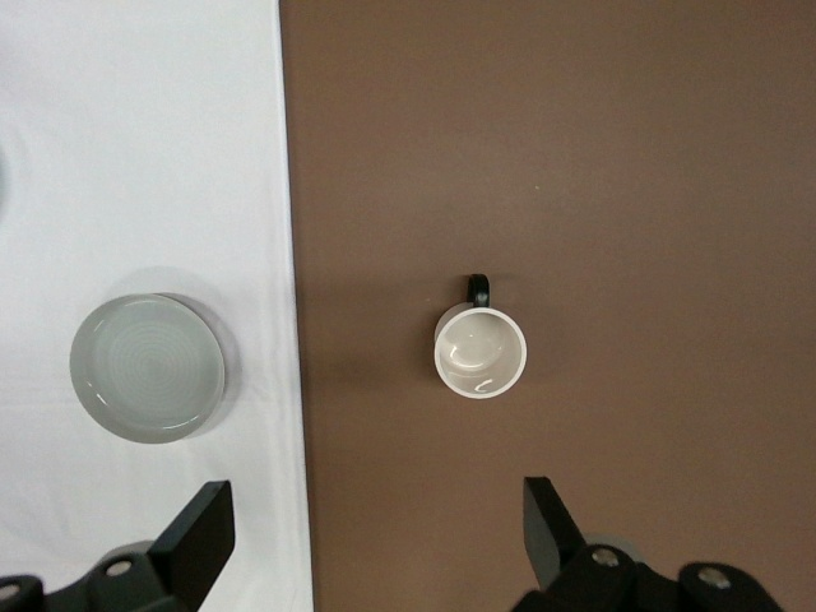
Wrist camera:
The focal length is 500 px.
xyz of the cup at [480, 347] relative to the camera, in centimetres, axes x right, y down, z forward.
(8.2, 4.7, 58.6)

